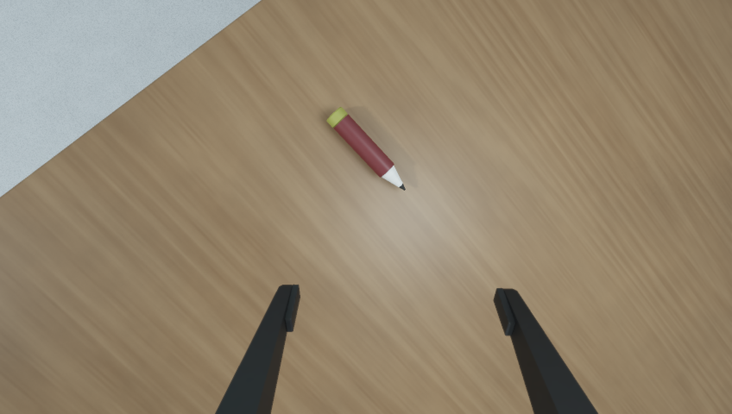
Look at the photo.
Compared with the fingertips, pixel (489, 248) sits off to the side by 10 centimetres right.
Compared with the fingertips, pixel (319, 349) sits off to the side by 5 centimetres left.
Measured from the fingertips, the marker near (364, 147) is 20 centimetres away.
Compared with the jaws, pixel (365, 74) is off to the left.
